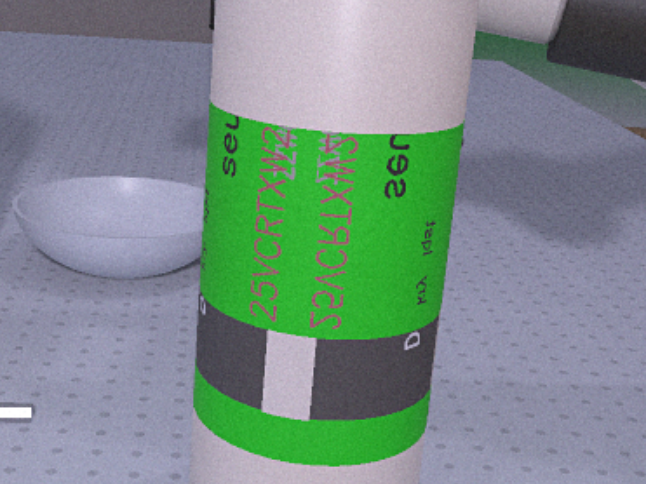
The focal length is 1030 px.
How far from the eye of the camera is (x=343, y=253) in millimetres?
330

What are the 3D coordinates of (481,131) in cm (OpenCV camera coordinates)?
(17.1, -12.0, 113.4)

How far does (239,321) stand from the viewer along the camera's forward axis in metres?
0.347

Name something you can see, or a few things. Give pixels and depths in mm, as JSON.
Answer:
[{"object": "bowl", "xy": [114, 216], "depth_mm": 684}]

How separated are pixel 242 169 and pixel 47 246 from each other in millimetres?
286

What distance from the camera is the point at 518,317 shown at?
614 mm

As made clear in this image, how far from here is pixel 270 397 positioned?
0.348 meters

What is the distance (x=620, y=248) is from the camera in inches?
30.08

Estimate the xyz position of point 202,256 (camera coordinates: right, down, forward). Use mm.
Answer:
(-43, 5, 365)

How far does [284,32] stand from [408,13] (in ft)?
0.123

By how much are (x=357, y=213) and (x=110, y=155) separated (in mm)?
608

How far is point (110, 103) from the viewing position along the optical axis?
1.120 m

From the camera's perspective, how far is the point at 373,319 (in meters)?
0.341

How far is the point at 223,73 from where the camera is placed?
33.4 cm
